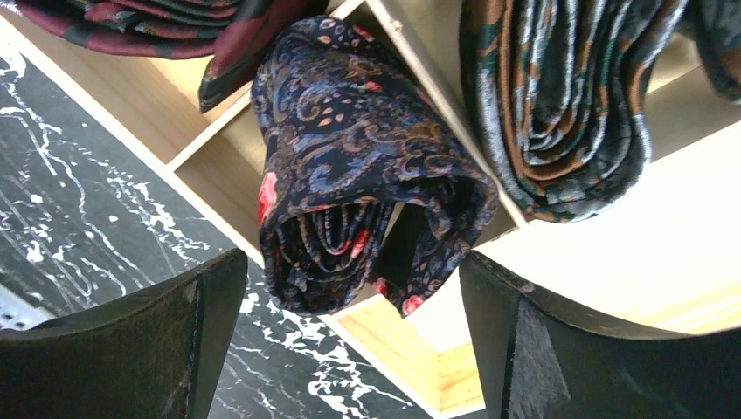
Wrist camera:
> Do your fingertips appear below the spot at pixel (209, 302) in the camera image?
No.
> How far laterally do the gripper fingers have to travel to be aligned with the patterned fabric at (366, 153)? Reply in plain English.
For the fingers to line up with the patterned fabric at (366, 153), the hand should shift 0.7 cm right.
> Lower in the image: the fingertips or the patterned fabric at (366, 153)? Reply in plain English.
The fingertips are lower in the image.
